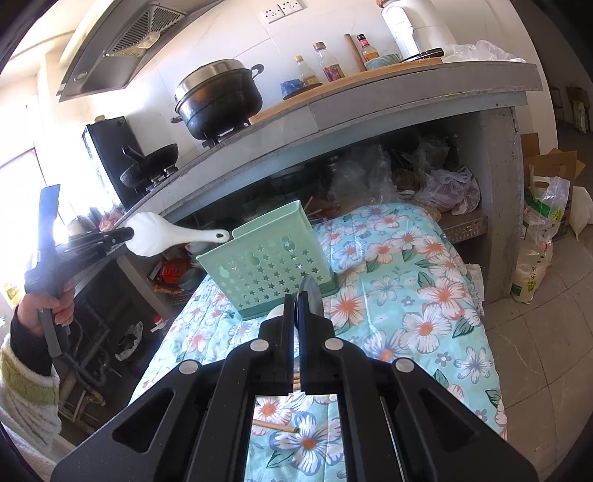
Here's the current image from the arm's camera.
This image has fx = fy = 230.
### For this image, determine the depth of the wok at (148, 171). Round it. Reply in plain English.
The wok at (148, 171) appears at a camera distance of 72 cm.

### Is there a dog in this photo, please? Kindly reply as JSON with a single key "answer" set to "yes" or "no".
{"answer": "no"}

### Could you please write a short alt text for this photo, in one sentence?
A gripper faces a green basket on a flower-patterned cloth in a kitchen, while a hand holds another gripper with a white ladle.

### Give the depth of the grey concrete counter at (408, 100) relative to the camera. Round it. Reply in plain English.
The camera's distance to the grey concrete counter at (408, 100) comes out to 31 cm.

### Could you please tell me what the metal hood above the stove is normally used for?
Drawing away cooking smoke and steam

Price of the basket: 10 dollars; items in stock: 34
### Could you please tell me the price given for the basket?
10 dollars

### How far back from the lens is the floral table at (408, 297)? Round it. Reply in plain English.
Measured from the camera, the floral table at (408, 297) is 27 cm away.

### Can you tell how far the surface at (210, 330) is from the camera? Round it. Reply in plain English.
The depth of the surface at (210, 330) is 39 cm.

